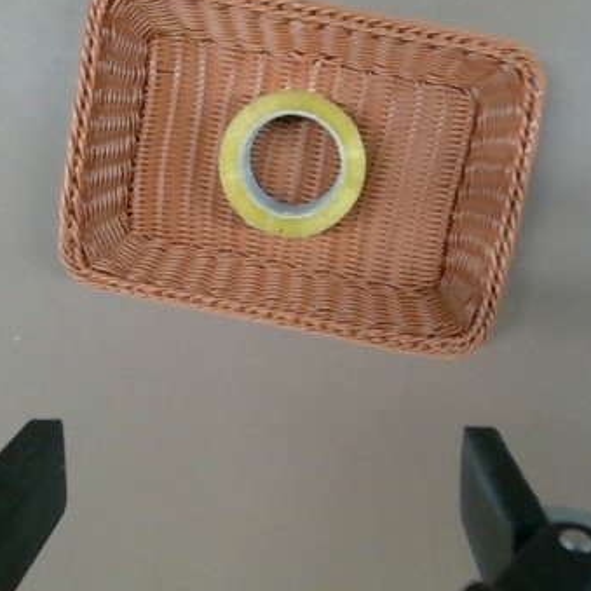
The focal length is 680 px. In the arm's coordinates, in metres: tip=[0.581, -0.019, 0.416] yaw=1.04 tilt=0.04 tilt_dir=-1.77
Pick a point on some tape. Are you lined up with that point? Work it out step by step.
Tape: pixel (292, 166)
Spot straight below the gripper: (313, 231)
Gap right in the image ≈ -0.018 m
Gap up in the image ≈ 0.056 m
Image right, in the arm's axes = (cos(yaw), sin(yaw)) = (cos(1.04), sin(1.04)) = (0.506, 0.862)
Image up, in the arm's axes = (-sin(yaw), cos(yaw)) = (-0.862, 0.506)
Move = gap right × image right + gap up × image up = -0.018 × (0.506, 0.862) + 0.056 × (-0.862, 0.506) = (-0.057, 0.013) m
New position = tip + move = (0.581, -0.019) + (-0.057, 0.013) = (0.524, -0.006) m
Distance to move = √((-0.057)² + 0.013²) = 0.058 m
Lined up (within 0.02 m)? 0.058 ≥ 0.02, so no
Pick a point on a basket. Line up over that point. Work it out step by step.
Basket: pixel (95, 166)
Spot straight below the gripper: (313, 231)
Gap right in the image ≈ -0.171 m
Gap up in the image ≈ 0.060 m
Image right, in the arm's axes = (cos(yaw), sin(yaw)) = (cos(1.04), sin(1.04)) = (0.506, 0.862)
Image up, in the arm's axes = (-sin(yaw), cos(yaw)) = (-0.862, 0.506)
Move = gap right × image right + gap up × image up = -0.171 × (0.506, 0.862) + 0.060 × (-0.862, 0.506) = (-0.138, -0.117) m
New position = tip + move = (0.581, -0.019) + (-0.138, -0.117) = (0.443, -0.136) m
Distance to move = √((-0.138)² + (-0.117)²) = 0.181 m
Lined up before moving (within 0.02 m)? 0.181 ≥ 0.02, so no
